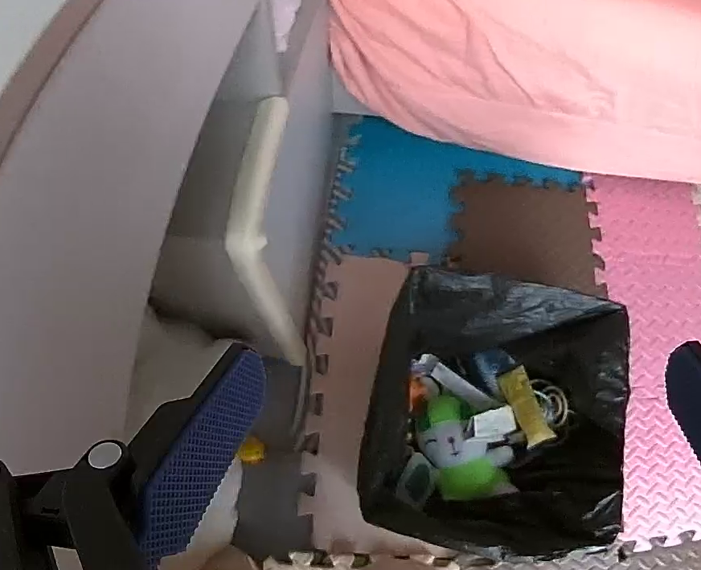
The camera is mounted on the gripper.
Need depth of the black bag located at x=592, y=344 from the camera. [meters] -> 0.631 m.
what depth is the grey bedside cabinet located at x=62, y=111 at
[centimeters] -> 17.6 cm.
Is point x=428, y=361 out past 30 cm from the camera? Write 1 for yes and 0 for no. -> 1
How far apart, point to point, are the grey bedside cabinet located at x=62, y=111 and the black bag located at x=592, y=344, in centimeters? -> 66.5 cm.
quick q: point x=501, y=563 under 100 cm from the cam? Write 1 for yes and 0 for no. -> 1
